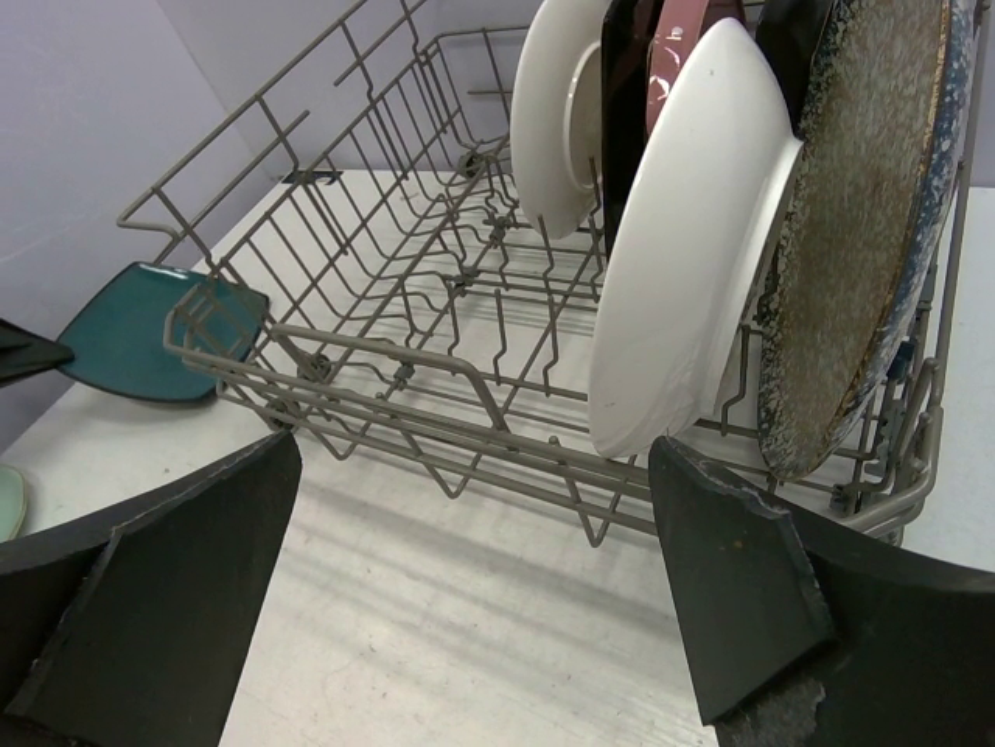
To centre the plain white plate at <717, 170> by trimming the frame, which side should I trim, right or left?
Left.
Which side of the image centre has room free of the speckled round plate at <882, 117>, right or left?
Left.
